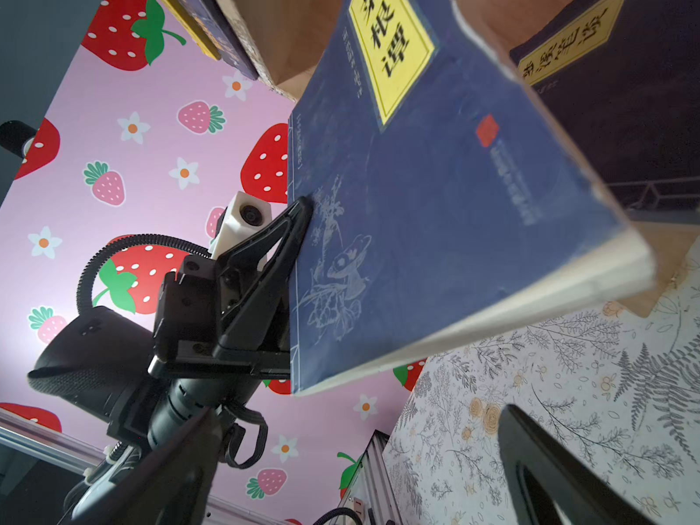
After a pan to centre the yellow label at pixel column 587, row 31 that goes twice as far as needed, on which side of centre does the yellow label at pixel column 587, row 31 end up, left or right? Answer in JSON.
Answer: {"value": "left"}
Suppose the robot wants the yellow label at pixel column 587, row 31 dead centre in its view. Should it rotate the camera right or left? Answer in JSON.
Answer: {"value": "right"}
